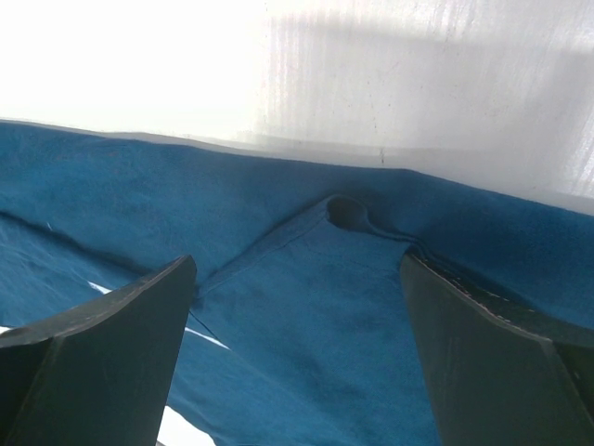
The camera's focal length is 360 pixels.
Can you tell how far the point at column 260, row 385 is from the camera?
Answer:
The point at column 260, row 385 sits 0.243 metres from the camera.
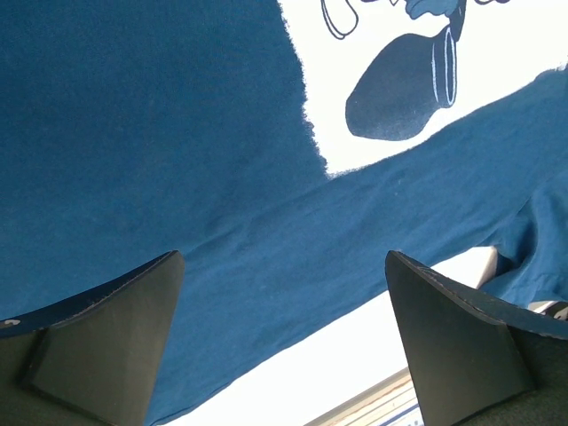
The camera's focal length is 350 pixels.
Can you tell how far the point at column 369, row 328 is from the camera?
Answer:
The point at column 369, row 328 sits 0.318 metres from the camera.
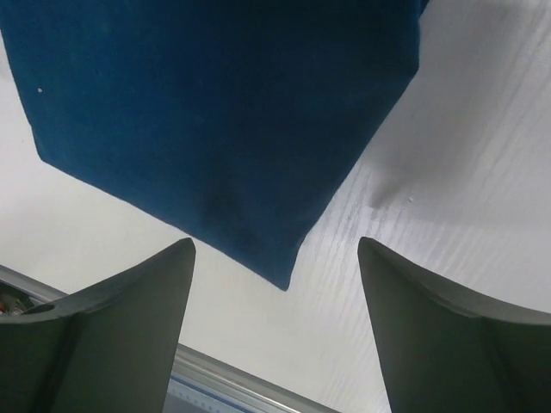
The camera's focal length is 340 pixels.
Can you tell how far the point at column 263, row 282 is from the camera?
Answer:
The point at column 263, row 282 sits 0.227 metres from the camera.
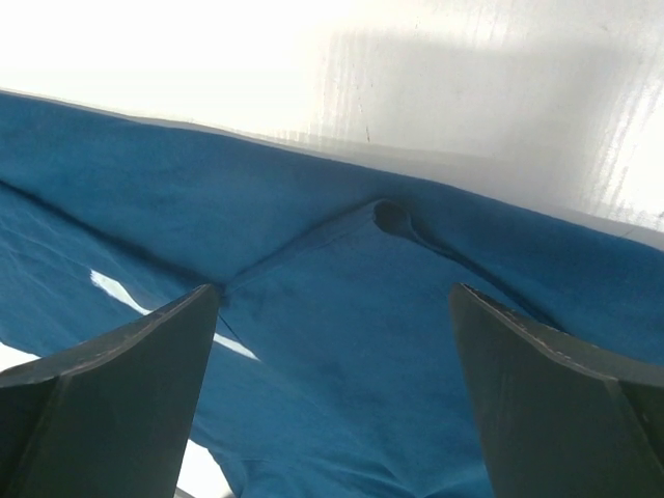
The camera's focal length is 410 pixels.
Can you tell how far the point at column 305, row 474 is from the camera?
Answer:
The point at column 305, row 474 sits 0.277 metres from the camera.
